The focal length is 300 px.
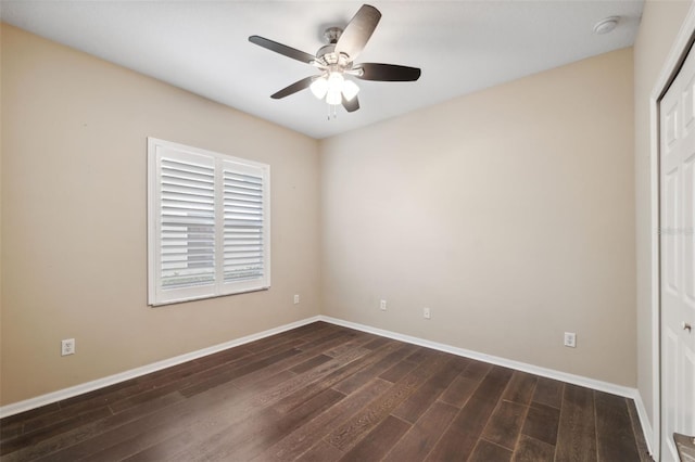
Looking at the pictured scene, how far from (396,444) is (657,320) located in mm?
1712

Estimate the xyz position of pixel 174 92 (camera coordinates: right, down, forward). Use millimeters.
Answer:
(-1797, -1436, 3072)

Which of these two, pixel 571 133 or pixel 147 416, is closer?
pixel 147 416

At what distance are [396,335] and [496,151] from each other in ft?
8.04

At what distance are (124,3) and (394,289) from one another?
142 inches

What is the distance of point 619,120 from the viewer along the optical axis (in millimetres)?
2424

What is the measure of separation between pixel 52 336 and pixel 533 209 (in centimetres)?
425

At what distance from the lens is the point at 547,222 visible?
107 inches

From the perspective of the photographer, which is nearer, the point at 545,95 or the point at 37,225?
the point at 37,225

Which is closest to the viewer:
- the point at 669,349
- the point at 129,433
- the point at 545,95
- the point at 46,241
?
the point at 669,349

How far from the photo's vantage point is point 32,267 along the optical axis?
2258mm

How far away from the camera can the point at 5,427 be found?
6.55 ft

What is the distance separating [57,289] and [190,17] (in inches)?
91.9

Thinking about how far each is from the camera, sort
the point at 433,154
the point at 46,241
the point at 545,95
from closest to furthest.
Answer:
the point at 46,241 < the point at 545,95 < the point at 433,154

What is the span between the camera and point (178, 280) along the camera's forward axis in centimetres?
308

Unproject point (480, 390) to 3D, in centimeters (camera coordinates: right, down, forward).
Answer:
(113, 136, 251)

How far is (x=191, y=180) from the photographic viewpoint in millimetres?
3184

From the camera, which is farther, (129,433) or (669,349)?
(129,433)

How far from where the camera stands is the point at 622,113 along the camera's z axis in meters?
2.41

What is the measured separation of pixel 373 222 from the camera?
159 inches

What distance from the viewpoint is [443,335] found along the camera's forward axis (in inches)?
133

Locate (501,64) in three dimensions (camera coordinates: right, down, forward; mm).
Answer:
(1386, -1504, 2672)

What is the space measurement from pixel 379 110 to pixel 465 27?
149cm
